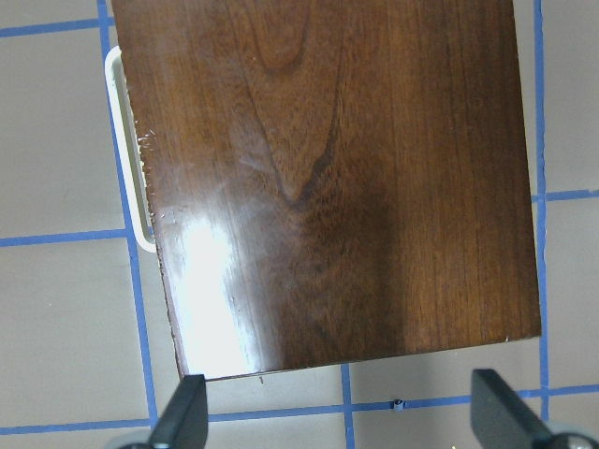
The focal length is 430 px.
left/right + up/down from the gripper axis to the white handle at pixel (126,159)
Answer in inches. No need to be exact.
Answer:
Left: 6 in, up: 4 in.
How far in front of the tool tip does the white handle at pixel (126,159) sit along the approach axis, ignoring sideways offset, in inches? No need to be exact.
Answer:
8 in.
